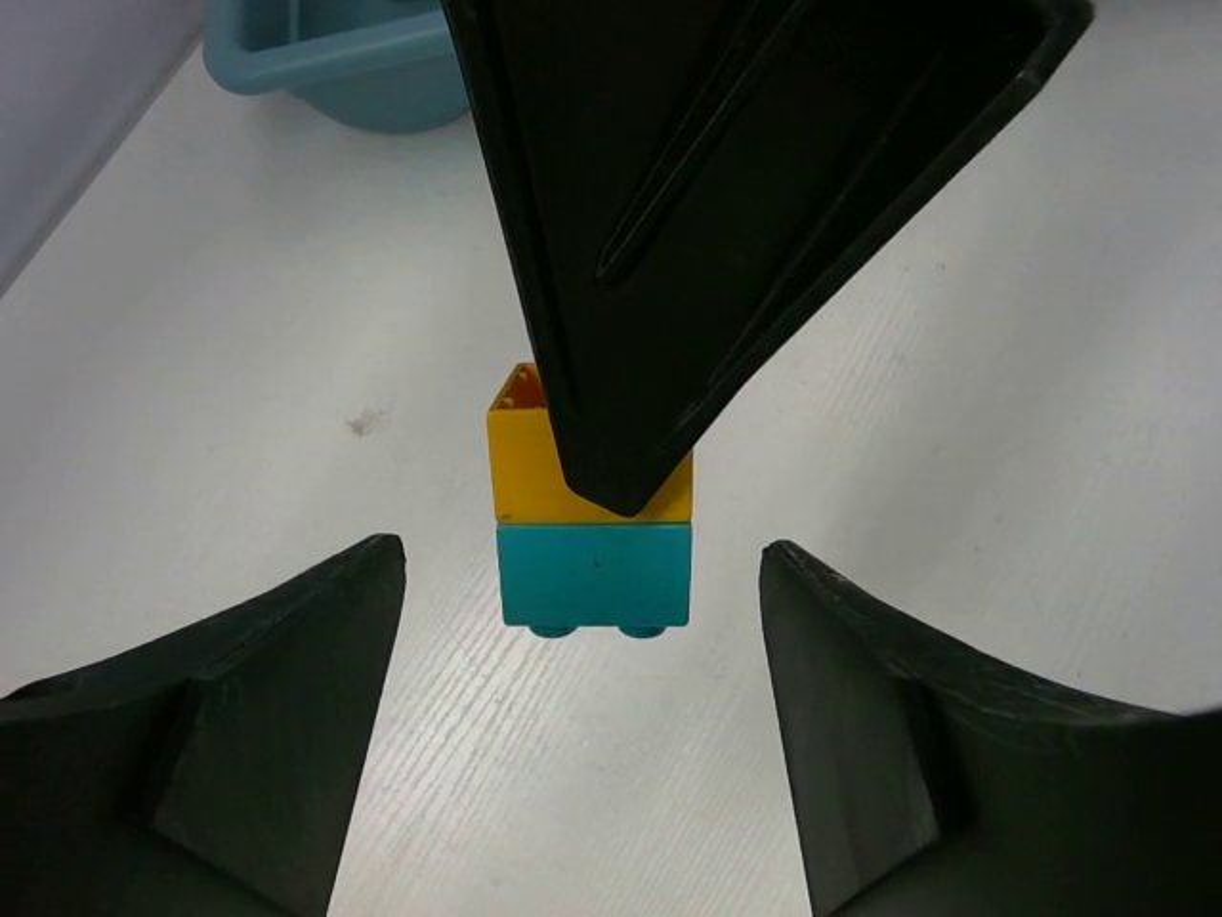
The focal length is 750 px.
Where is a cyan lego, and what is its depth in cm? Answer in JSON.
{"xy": [569, 577], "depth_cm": 12.2}
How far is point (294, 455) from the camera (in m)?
0.395
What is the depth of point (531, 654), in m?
0.351
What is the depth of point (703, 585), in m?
0.346
